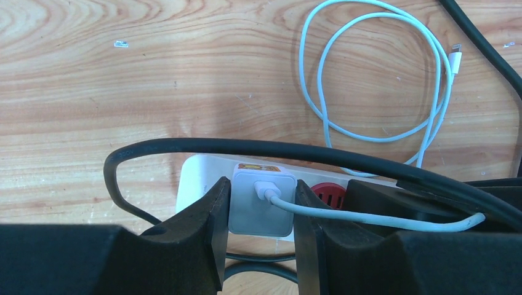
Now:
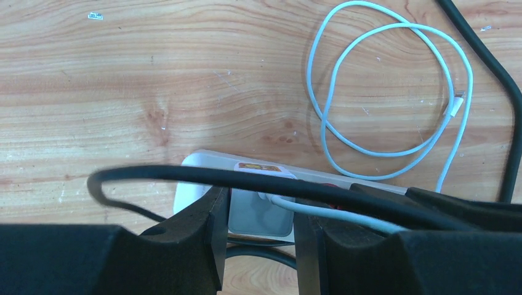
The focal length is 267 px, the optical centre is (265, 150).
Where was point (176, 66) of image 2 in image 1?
[199, 90]
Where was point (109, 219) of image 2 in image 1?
hidden
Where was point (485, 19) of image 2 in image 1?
[508, 35]
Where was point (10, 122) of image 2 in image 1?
[43, 148]
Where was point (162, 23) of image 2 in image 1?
[184, 49]
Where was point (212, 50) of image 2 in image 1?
[234, 74]
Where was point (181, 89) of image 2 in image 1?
[204, 113]
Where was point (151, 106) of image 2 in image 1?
[174, 130]
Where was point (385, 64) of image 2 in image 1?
[405, 83]
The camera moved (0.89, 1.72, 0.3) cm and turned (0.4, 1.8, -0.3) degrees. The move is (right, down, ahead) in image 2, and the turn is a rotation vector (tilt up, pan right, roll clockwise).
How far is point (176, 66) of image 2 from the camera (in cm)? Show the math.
Match in image 1: (199, 90)
Lens distortion: small
With the camera's turn undone = (199, 90) rotated by (-0.4, -1.8, 0.3) degrees = (190, 91)
Disparity in y = 91 - 66 = 25 px
Pixels from centre = 91 - 150 = -59 px
Depth = (focal length · move down - pixels from centre · move ahead) / disparity = (267 · 1.72 - (-59) · 0.3) / 25 = (459.24 - (-17.7)) / 25 = 476.94 / 25 = 19.1 cm
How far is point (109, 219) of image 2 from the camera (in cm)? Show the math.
Match in image 1: hidden, so can't triangulate
Depth by eye ≈ 18.1 cm
